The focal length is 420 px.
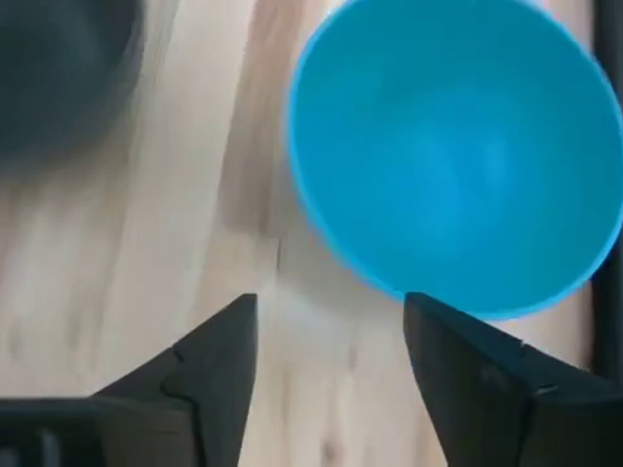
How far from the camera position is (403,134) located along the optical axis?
0.23 metres

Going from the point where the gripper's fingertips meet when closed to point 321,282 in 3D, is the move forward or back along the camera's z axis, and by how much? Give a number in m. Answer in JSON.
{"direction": "forward", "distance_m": 0.119}

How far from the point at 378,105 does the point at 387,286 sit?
0.342 ft

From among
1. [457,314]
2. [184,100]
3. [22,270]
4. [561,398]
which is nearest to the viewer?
[561,398]

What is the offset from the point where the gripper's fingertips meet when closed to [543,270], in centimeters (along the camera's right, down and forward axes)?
(9.3, -0.3, 7.4)

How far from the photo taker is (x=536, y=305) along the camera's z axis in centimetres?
16.5

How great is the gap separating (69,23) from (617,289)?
33.6cm

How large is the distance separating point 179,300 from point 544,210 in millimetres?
183

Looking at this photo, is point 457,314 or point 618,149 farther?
point 618,149

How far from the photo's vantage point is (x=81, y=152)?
0.22 m

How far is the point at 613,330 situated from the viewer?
24.6cm

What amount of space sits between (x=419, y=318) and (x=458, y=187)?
0.15 m

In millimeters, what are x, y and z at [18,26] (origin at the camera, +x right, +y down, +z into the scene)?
(-152, -108, 211)

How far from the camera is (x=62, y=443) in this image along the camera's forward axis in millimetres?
34

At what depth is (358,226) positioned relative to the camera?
21.7 cm

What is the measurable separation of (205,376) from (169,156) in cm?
18.7

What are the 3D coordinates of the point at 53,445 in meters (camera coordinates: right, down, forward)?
(-0.022, 0.018, 0.034)

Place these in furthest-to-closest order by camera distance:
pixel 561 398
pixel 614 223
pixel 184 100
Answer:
pixel 184 100 → pixel 614 223 → pixel 561 398

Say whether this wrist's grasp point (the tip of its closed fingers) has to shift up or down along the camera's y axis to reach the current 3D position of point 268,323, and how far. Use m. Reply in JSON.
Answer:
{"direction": "down", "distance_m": 0.028}

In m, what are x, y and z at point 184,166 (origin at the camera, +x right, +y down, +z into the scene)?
(-0.069, -0.036, 0.227)

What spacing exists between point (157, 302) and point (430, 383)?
15.8cm

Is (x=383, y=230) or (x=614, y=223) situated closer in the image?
(x=614, y=223)

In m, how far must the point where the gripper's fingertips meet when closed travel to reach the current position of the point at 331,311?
0.12

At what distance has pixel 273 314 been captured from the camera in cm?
22.0

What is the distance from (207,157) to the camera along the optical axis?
0.23m

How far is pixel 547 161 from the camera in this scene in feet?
0.69
